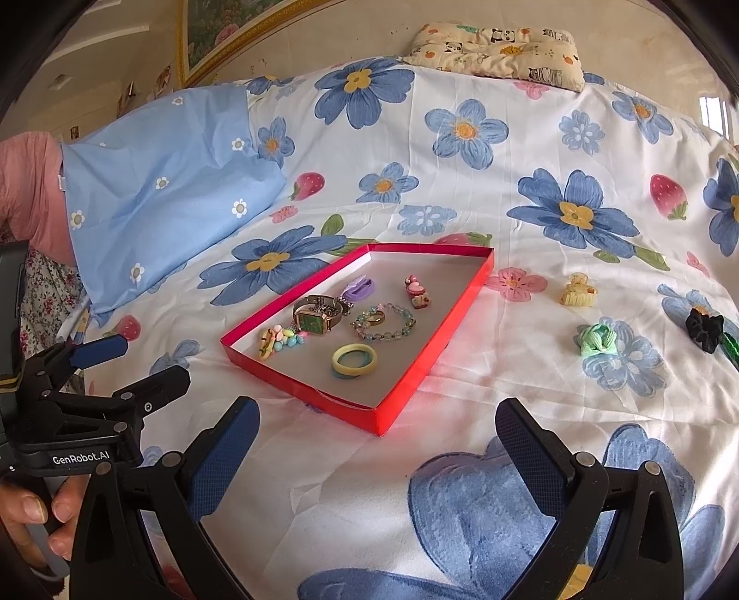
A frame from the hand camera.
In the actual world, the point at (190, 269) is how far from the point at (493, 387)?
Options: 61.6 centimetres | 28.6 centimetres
61.6 centimetres

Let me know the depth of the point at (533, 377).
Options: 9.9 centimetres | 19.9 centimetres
19.9 centimetres

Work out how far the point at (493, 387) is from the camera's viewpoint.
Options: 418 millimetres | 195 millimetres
195 millimetres

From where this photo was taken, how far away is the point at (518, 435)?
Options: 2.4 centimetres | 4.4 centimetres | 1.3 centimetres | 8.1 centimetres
8.1 centimetres

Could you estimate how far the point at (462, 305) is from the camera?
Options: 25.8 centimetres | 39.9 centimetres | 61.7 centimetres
25.8 centimetres

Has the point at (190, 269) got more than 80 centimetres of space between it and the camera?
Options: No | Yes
No

